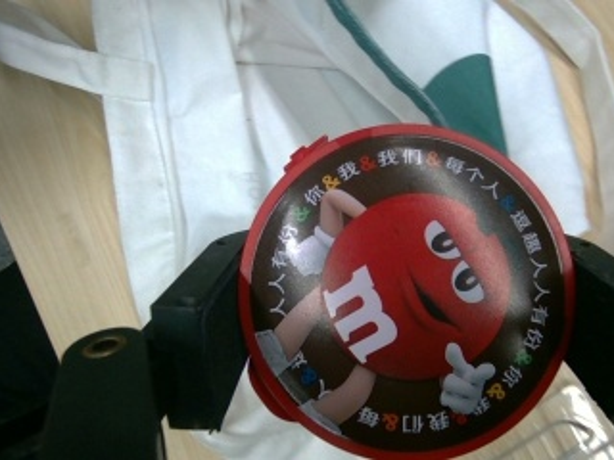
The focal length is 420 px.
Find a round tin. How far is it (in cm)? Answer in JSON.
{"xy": [407, 294], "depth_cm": 7.9}
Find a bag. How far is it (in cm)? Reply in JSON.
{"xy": [229, 79], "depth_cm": 27.5}
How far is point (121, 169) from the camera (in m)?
0.244
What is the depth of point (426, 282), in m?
0.079
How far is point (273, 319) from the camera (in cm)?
7.9
